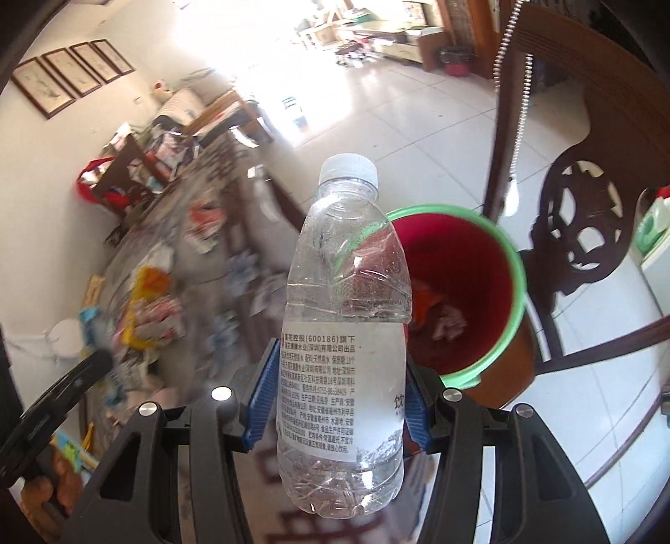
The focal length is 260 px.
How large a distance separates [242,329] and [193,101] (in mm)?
3148

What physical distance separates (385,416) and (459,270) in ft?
1.276

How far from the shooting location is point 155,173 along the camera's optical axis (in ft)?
2.658

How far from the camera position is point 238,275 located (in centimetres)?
31.3

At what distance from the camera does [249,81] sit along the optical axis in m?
3.013

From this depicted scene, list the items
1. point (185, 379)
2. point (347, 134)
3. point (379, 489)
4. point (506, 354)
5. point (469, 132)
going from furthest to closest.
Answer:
point (347, 134) > point (469, 132) > point (506, 354) > point (185, 379) > point (379, 489)

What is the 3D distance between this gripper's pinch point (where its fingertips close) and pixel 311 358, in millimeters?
46

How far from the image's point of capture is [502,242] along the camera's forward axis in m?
0.272

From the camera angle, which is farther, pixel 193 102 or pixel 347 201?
pixel 193 102

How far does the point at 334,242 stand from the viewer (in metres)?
0.103

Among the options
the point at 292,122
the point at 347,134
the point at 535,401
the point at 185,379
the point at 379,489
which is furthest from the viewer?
the point at 292,122

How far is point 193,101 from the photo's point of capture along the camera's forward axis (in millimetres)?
2061

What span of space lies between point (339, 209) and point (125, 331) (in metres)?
0.400

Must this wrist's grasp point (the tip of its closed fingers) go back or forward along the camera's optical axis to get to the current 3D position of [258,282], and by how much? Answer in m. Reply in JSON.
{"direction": "forward", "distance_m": 0.165}

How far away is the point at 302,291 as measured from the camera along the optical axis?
9.9 centimetres

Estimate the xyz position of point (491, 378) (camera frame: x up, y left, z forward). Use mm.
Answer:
(-194, -311, 422)

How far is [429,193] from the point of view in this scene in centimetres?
113.8

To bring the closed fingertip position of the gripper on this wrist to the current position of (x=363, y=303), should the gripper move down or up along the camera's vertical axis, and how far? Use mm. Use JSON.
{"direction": "up", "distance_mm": 29}

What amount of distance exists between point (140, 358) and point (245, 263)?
0.241 meters

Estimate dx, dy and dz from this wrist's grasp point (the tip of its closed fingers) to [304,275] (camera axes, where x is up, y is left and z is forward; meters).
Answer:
(0.039, 0.014, -0.027)

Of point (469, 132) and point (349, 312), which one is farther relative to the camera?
point (469, 132)

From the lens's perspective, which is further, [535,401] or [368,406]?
[535,401]

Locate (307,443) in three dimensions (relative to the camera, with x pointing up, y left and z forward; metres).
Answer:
(-0.058, 0.010, 0.079)

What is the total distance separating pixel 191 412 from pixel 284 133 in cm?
231.8

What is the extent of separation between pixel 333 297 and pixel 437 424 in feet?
0.186

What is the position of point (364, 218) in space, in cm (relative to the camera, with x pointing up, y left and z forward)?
(2.7, -1.2, 10.8)

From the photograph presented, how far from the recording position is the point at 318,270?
99 millimetres
